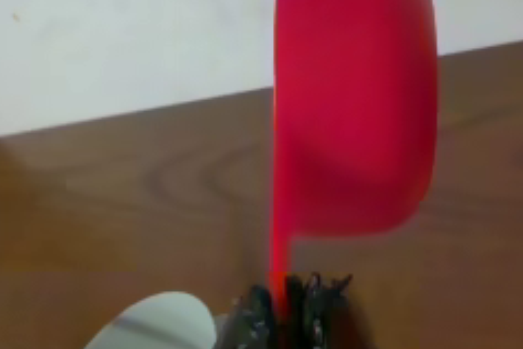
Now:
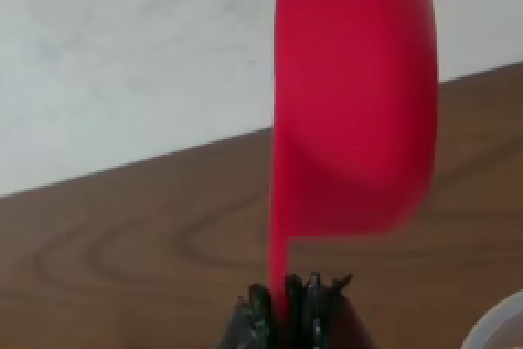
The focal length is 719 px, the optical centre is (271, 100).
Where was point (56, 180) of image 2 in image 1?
[174, 101]
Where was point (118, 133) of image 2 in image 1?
[239, 59]
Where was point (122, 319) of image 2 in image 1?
[236, 240]
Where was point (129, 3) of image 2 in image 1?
out of view
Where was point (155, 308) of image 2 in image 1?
hidden
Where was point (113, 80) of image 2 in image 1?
[239, 6]
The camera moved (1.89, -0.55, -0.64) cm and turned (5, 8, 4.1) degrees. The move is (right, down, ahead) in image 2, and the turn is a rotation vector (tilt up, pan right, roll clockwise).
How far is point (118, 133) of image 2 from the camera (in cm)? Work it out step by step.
Match in image 1: (239, 59)
Lens distortion: small
With the camera's turn undone = (239, 59) rotated by (-5, -8, -4.1) degrees = (137, 128)
Shift in x = 137 − 118 = 19 px
Pixels from centre = 137 − 271 = -134 px
Depth = (focal length × move right − pixels from centre × move ahead) / shift = (719 × 1.89 − (-134) × (-0.64)) / 19 = (1358.91 − 85.76) / 19 = 1273.15 / 19 = 67.0 cm
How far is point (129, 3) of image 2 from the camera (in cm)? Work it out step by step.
Match in image 1: out of view, so can't triangulate
Depth by eye ≈ 55.0 cm
